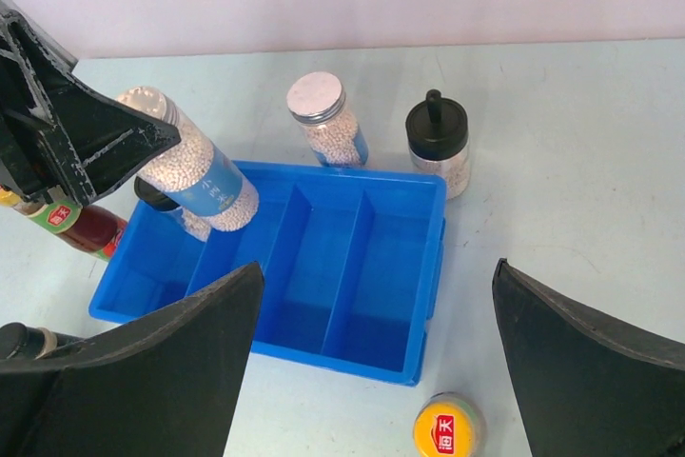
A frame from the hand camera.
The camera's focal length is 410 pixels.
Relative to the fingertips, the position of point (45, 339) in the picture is lower.
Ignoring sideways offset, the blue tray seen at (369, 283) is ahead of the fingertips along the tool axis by 16 cm.
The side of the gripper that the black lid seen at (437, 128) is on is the right.
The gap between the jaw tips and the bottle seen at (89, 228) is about 42 cm.
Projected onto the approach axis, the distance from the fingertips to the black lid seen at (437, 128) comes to 24 cm.
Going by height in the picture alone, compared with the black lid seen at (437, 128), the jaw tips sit lower.
